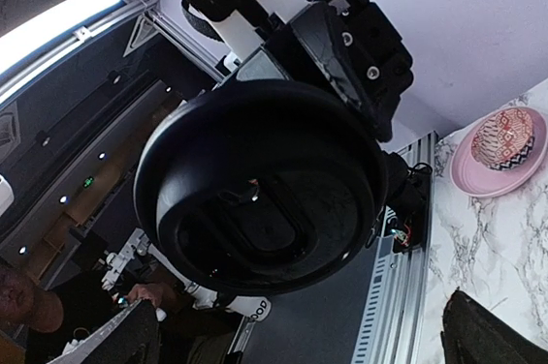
Can you see if the marble seen at (531, 252) is left of the fingertips?
[a] No
[b] Yes
Answer: [a] No
What is the remaining forward travel for the fingers to reach the marble seen at (531, 252)?
[a] 12.8 centimeters
[b] 19.6 centimeters
[c] 29.9 centimeters
Answer: [b] 19.6 centimeters
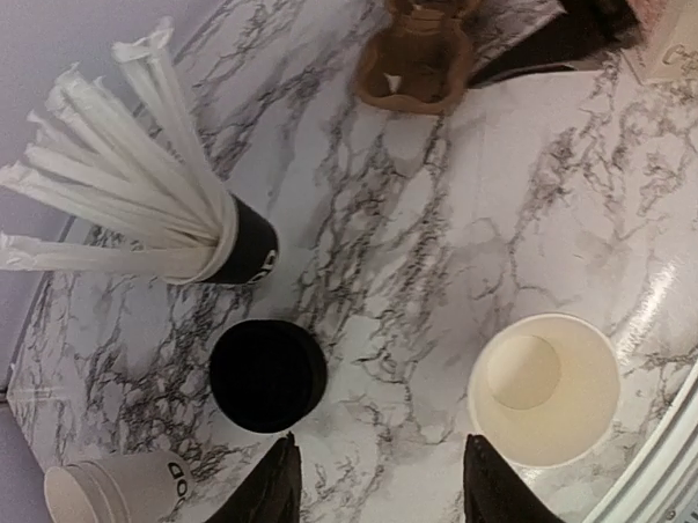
Can you see if the brown cup carrier seen at (414, 65) is left of the fingertips?
[a] No
[b] Yes
Answer: [a] No
What is the remaining forward travel for the fingers to reach the brown cup carrier seen at (414, 65)?
[a] 34.6 centimeters
[b] 17.0 centimeters
Answer: [a] 34.6 centimeters
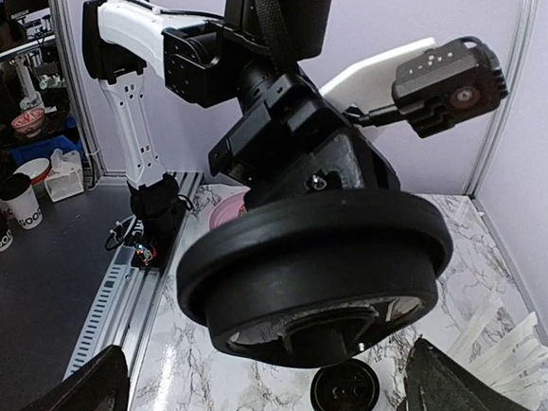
Can you see if the marble seen at (189, 384) is left of the fingertips?
[a] Yes
[b] No
Answer: [a] Yes
What is the remaining forward travel for the fingers to reach the marble seen at (189, 384)?
[a] 19.6 centimeters
[b] 31.1 centimeters
[c] 49.5 centimeters
[d] 12.3 centimeters
Answer: [a] 19.6 centimeters
